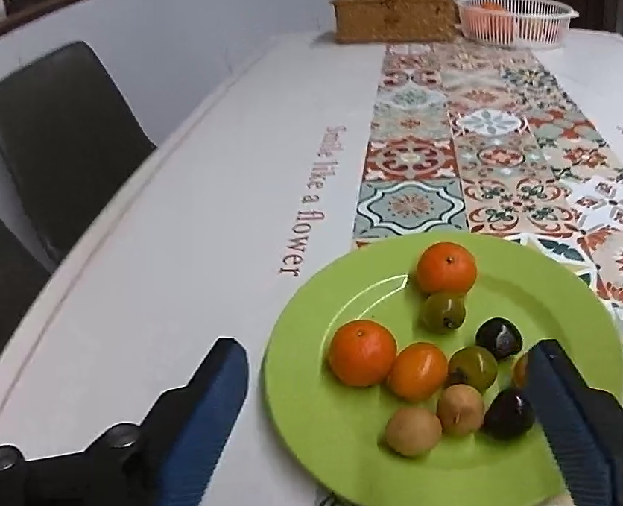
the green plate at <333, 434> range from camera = 9.3 inches.
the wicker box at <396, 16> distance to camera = 33.0 inches.
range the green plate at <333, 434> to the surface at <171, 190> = 14.3 inches.
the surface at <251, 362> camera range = 12.0 inches.
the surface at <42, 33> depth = 33.9 inches.
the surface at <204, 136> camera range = 24.4 inches.
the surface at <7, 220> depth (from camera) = 31.4 inches.
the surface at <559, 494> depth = 7.5 inches.
